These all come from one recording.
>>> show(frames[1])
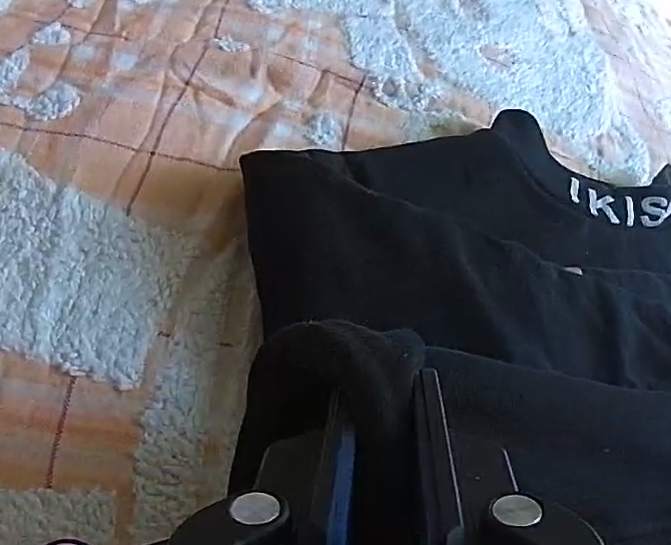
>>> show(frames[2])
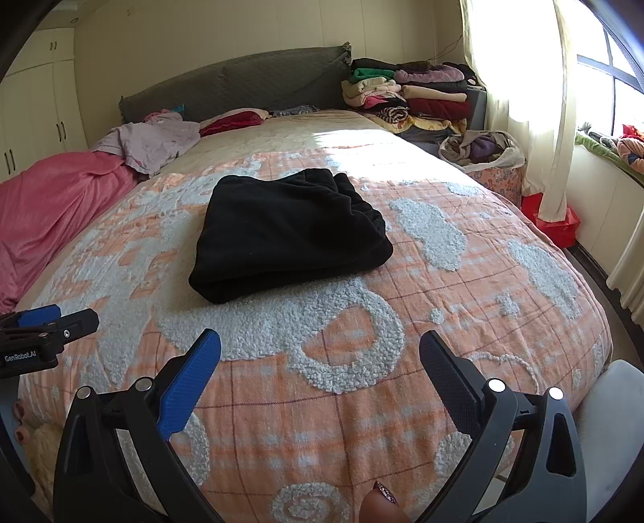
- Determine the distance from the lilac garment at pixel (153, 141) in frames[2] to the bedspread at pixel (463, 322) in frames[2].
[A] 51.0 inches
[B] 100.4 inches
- [A] 51.0 inches
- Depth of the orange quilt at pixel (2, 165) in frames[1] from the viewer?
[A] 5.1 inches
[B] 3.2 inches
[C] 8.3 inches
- [C] 8.3 inches
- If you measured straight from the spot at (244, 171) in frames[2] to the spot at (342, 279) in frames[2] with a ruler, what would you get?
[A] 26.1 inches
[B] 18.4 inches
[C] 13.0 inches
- [B] 18.4 inches
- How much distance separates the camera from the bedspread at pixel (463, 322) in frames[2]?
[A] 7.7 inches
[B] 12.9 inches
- [A] 7.7 inches
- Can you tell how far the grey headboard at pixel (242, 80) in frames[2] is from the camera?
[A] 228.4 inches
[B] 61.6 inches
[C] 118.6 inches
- [B] 61.6 inches
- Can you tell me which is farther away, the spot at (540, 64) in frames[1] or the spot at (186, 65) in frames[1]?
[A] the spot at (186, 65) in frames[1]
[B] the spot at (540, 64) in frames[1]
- [B] the spot at (540, 64) in frames[1]
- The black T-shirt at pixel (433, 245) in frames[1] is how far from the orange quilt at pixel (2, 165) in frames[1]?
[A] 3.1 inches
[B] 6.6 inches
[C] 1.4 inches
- [B] 6.6 inches
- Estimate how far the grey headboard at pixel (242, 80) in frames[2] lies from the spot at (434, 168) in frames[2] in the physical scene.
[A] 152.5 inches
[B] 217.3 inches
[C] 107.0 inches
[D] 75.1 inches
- [D] 75.1 inches
